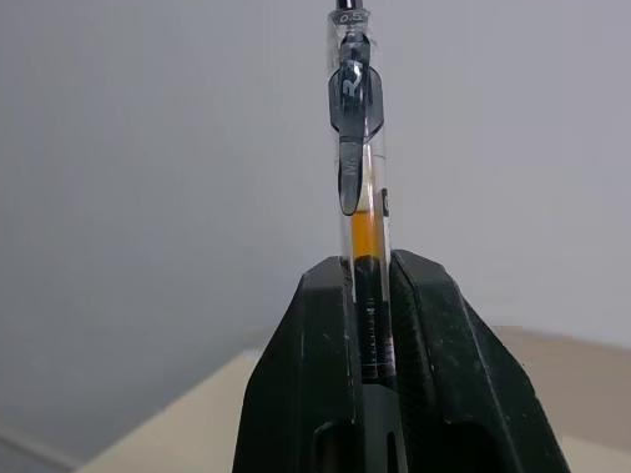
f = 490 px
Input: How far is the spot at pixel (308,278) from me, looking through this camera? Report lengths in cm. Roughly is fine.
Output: 8
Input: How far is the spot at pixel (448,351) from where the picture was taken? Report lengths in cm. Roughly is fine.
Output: 7
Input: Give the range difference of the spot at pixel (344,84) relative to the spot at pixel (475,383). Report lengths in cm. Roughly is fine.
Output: 4
